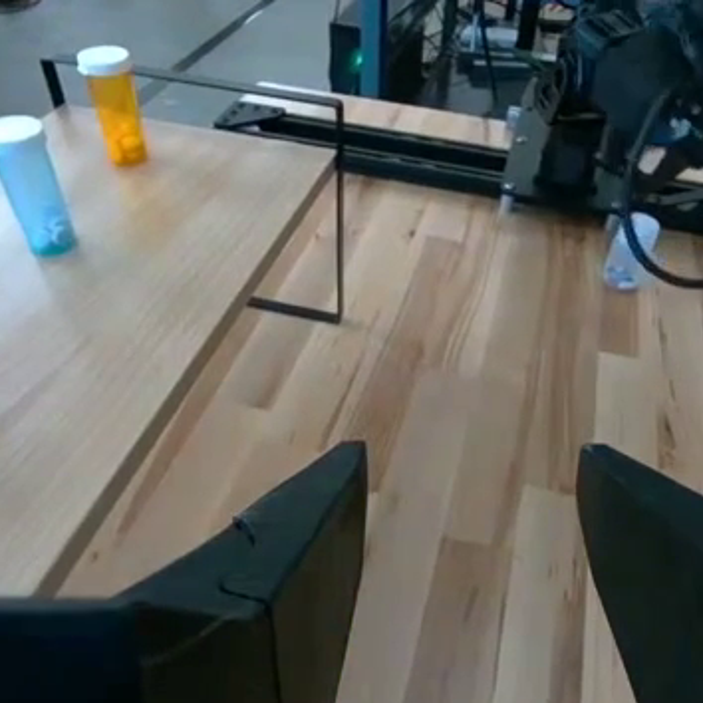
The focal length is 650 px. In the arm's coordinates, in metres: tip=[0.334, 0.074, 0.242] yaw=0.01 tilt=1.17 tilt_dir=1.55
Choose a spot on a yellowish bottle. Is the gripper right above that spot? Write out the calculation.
Yellowish bottle: pixel (106, 66)
Spot straight below the gripper: below the image
Offset right in the image ~ -0.181 m
Offset up in the image ~ 0.295 m
Image right, in the arm's axes = (cos(yaw), sin(yaw)) = (cos(0.01), sin(0.01)) = (1.000, 0.010)
Image up, in the arm's axes = (-sin(yaw), cos(yaw)) = (-0.010, 1.000)
Move = offset right * image right + offset up * image up = -0.181 * (1.000, 0.010) + 0.295 * (-0.010, 1.000) = (-0.184, 0.293) m
New position = tip + move = (0.334, 0.074) + (-0.184, 0.293) = (0.150, 0.367) m
Length of the move = sqrt((-0.184)**2 + 0.293**2) = 0.346 m
Lined up (within 0.02 m)? 0.346 >= 0.02, so no
